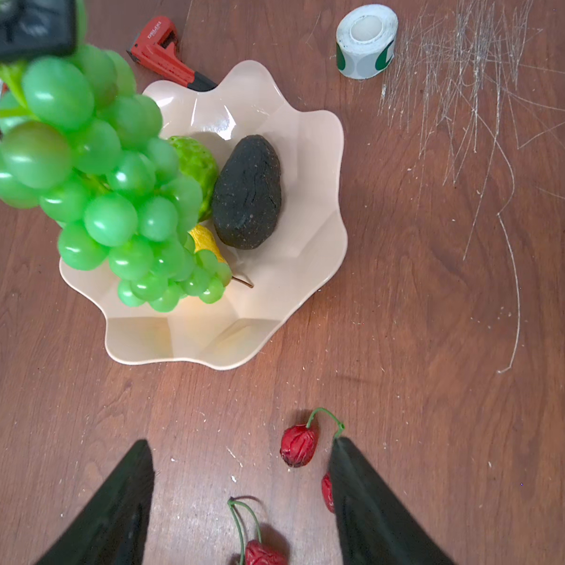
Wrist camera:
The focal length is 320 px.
If the robot clears objects from right to left in the image, which does it pick first, the dark avocado or the tape roll?
the tape roll

Would shifting the gripper to the left, as the camera sees it, shrink its sideways misalignment with the tape roll?
no

